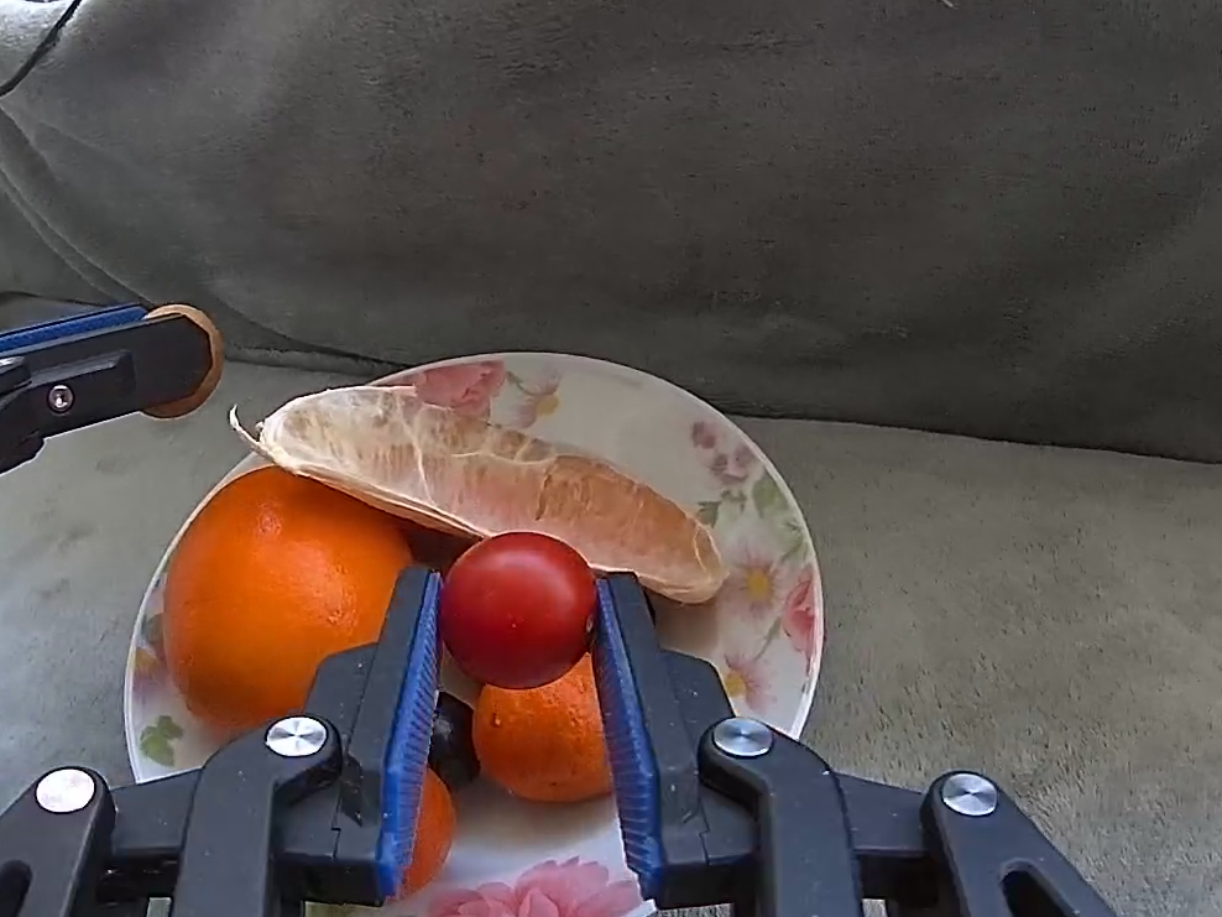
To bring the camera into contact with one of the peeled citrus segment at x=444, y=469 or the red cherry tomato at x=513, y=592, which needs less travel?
the red cherry tomato

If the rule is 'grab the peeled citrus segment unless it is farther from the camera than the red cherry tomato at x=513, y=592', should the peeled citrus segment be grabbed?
no

